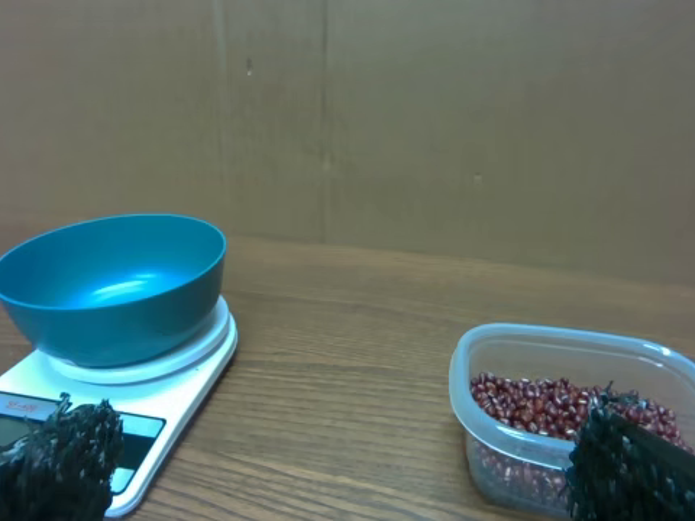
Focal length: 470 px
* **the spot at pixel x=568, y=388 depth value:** 0.32 m
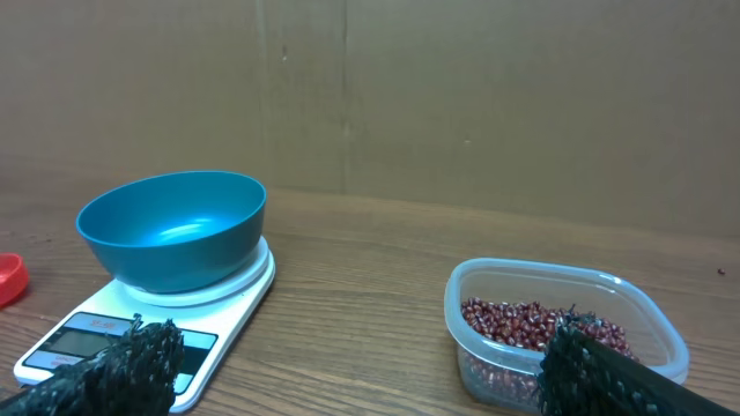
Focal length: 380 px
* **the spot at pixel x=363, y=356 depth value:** 0.33 m
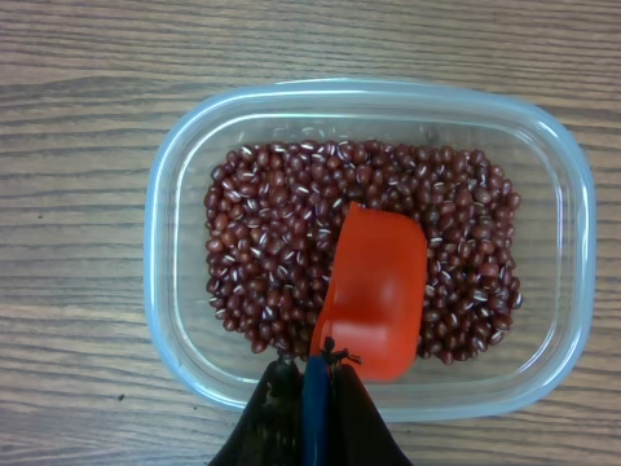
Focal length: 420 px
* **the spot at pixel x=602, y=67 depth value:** 0.22 m
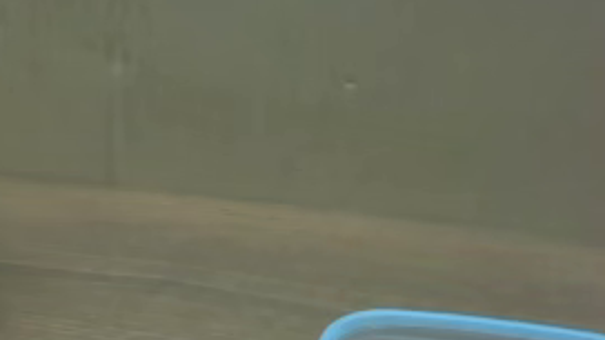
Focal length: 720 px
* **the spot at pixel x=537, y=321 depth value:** 0.50 m
